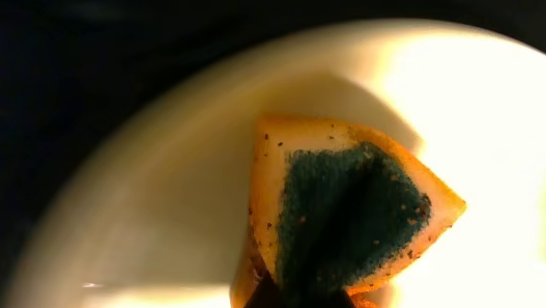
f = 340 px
Input: Give me the range from the camera to the spot at pixel (x=471, y=37). Reply in plain English.
Output: Roughly 3.6 in.
Input: Which is further off, the spot at pixel (x=341, y=161) or the spot at pixel (x=228, y=307)? Reply in plain English.
Output: I'd go with the spot at pixel (x=228, y=307).
Input: Tell me the distance between the spot at pixel (x=263, y=168) and the spot at pixel (x=265, y=119). Reply in plain English.
Output: 0.5 in or so.
Input: How far is the spot at pixel (x=263, y=168) from where the picture was taken? Reply in plain English.
Output: That's 3.3 in.
Input: depth from camera for the spot at pixel (x=110, y=101)
Reply in plain English.
Output: Its depth is about 3.3 in.
Input: How far is the spot at pixel (x=341, y=161) to the spot at pixel (x=107, y=103)? Reply in plain English.
Output: Roughly 2.3 in.
Input: What is the distance between the camera and the spot at pixel (x=265, y=119)? Reply in plain English.
Output: It's about 3.4 in away.
